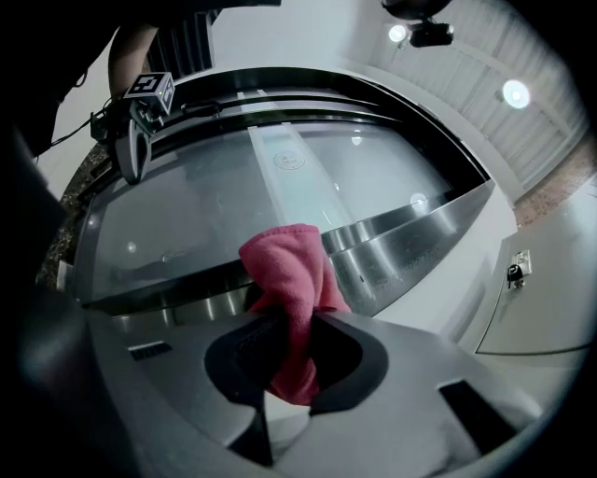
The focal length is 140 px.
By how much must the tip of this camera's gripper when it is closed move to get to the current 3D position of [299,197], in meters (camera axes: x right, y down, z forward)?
(0.010, -0.174, 0.347)

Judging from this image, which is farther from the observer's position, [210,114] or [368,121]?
[368,121]

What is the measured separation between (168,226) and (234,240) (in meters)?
0.25

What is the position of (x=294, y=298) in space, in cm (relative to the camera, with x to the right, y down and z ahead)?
(-0.3, 4.3, 9.1)

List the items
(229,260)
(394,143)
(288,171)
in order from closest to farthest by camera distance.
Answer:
(229,260) → (288,171) → (394,143)

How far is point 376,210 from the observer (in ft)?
1.54

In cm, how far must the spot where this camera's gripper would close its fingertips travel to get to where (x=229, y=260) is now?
29.9

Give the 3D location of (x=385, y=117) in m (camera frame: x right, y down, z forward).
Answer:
(0.653, -0.882, 0.776)

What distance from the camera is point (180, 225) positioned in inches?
14.55

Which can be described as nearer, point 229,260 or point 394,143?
point 229,260

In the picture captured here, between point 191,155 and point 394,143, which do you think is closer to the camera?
point 191,155

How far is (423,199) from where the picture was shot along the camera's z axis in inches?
21.32

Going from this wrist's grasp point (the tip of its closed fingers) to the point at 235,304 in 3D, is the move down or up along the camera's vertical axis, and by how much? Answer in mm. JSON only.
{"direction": "down", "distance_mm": 103}

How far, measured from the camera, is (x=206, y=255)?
34.4 centimetres

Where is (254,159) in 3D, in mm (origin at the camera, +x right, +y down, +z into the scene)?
(-181, -305, 519)

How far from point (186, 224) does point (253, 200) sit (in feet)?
0.76

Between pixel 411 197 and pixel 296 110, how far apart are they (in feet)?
2.47

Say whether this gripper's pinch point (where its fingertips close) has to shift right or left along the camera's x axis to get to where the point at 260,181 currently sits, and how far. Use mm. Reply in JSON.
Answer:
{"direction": "left", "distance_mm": 127}

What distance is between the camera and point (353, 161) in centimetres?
58.1

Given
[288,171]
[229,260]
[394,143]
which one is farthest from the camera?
[394,143]

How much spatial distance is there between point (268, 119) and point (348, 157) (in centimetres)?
48.4

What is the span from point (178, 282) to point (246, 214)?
0.879 feet

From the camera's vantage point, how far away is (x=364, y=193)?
496 millimetres

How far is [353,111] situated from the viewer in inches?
27.81

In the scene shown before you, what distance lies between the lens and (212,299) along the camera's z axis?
277mm

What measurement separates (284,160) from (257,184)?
168 millimetres

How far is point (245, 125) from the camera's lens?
62.2 centimetres
